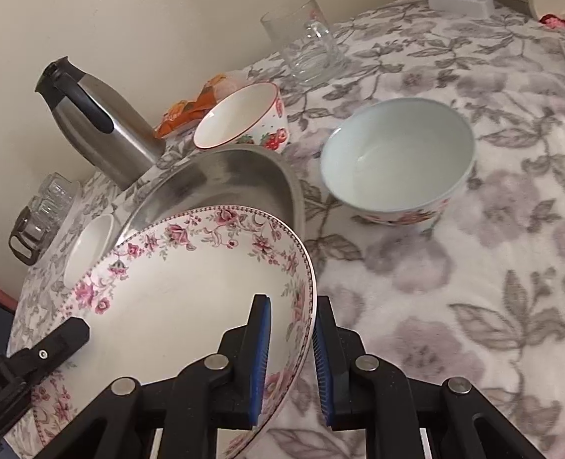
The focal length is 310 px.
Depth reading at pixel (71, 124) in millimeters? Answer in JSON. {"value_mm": 397}
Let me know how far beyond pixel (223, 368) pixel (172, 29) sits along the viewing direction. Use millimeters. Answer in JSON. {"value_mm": 422}
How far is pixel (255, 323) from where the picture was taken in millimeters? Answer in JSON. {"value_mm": 99}
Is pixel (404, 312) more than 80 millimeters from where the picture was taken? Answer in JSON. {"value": true}
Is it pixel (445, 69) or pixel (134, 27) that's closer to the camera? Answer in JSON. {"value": "pixel (445, 69)"}
